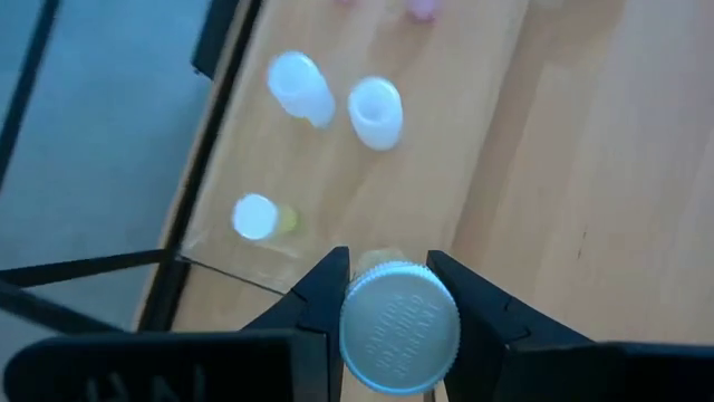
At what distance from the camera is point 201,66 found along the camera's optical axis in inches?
28.46

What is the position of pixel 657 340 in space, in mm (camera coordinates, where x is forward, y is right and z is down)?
(286, 238, 109)

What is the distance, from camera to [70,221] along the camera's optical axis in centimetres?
129.8

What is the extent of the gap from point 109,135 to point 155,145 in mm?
188

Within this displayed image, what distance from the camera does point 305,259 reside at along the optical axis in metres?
0.27

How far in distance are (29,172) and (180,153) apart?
2.021ft

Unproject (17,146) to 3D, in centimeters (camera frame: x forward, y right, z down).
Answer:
(133.6, -128.3, -21.4)

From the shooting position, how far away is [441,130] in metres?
0.27

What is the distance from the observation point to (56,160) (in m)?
1.31

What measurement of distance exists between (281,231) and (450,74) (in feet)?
0.56

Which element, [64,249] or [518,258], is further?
[64,249]

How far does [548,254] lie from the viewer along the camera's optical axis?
0.976ft

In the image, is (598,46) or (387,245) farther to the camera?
(598,46)

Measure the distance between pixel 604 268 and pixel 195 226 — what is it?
13.00 inches

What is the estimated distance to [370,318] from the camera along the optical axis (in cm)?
7.6

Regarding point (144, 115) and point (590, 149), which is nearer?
point (590, 149)

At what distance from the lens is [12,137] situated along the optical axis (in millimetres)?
1339

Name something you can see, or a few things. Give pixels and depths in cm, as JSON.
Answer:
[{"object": "yellowish bottle", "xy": [398, 328], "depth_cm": 7.6}]
